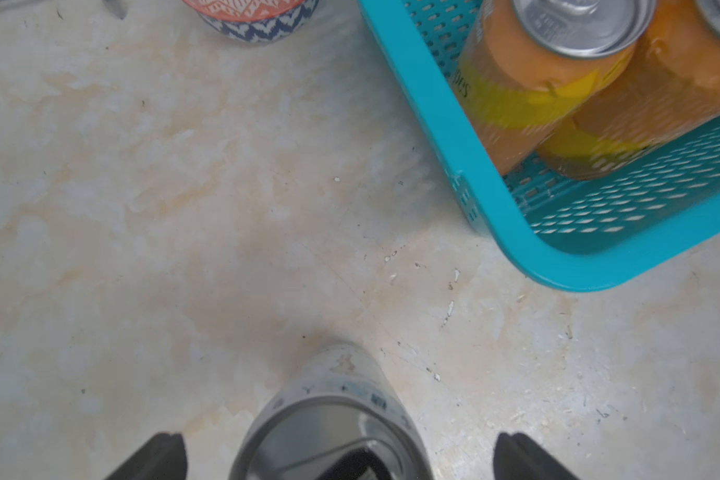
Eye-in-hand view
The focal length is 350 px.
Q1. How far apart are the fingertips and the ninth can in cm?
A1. 0.6 centimeters.

